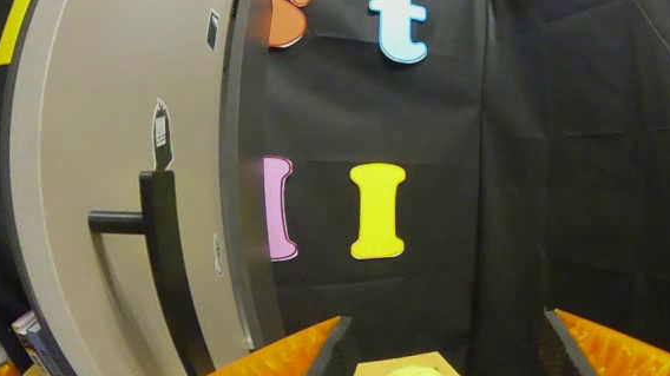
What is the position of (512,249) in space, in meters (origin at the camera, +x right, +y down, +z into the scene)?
(0.518, 0.221, 1.026)

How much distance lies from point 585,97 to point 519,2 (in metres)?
0.47

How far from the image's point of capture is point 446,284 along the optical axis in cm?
119.3

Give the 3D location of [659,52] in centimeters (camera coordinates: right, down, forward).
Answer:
(61.7, -29.6, 48.4)

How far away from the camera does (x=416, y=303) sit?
1183 millimetres

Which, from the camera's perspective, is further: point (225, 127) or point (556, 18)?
point (556, 18)

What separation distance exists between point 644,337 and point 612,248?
25.1cm

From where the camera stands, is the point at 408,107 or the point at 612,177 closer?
the point at 612,177

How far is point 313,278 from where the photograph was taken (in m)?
1.11

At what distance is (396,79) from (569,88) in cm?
51.2

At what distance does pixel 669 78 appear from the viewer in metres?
0.47

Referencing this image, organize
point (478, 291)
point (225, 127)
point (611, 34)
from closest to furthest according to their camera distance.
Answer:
point (225, 127) → point (611, 34) → point (478, 291)

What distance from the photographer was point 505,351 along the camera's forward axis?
1051 millimetres

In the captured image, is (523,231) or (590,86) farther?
(523,231)

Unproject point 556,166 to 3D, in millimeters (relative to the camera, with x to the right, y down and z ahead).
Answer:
(551, -52, 828)

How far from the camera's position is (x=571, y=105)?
761 millimetres

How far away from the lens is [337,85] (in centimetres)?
104.9

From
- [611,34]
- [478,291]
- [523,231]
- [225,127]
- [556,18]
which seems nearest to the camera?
[225,127]

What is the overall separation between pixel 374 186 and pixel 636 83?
77.4cm

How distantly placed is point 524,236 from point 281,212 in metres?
0.69

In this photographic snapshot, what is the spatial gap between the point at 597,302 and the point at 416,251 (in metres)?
0.59

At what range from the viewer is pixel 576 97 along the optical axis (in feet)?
2.43

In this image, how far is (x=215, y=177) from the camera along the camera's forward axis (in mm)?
415
